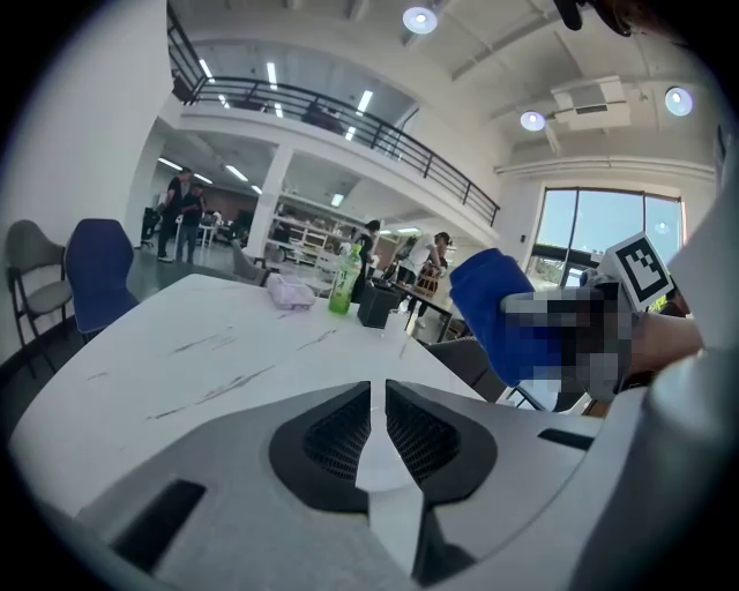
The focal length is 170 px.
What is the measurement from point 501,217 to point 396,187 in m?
3.37

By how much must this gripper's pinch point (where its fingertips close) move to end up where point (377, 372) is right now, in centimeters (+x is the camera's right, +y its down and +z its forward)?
(-0.7, 9.5, 21.1)

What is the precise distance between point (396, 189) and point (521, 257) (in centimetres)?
337.0

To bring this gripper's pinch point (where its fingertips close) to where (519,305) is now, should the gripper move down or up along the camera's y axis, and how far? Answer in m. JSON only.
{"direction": "up", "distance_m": 0.043}

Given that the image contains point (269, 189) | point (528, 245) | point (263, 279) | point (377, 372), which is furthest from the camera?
point (528, 245)

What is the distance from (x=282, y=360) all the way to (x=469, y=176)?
5.40 m

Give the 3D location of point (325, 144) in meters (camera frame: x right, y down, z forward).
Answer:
(-0.859, -2.519, 2.332)

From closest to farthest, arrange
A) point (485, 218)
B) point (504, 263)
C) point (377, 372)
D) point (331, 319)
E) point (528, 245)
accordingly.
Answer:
point (504, 263) → point (377, 372) → point (331, 319) → point (528, 245) → point (485, 218)

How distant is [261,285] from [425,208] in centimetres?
339.2

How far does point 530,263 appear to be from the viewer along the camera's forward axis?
3512 millimetres

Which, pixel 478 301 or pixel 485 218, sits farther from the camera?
pixel 485 218

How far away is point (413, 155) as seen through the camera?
10.192ft

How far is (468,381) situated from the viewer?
537 millimetres

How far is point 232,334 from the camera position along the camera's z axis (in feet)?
0.87

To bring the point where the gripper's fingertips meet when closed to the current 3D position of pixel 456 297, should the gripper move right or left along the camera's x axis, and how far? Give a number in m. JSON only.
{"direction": "right", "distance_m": 0.090}

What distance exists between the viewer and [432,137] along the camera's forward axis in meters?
3.12

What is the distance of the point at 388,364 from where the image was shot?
0.36 m

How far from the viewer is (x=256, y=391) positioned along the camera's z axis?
184 mm

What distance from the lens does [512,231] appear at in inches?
149.45

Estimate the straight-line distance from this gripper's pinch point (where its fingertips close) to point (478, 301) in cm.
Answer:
13.4

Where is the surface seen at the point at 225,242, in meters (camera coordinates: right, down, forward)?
(-5.883, -2.045, 5.449)

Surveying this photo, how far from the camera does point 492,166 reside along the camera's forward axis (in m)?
3.81

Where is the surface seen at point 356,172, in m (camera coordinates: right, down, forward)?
(-0.358, -2.173, 2.715)

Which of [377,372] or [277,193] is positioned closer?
[377,372]

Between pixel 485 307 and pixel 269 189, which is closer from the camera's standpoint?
pixel 485 307

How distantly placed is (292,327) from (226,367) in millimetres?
179

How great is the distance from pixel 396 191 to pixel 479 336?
11.523 feet
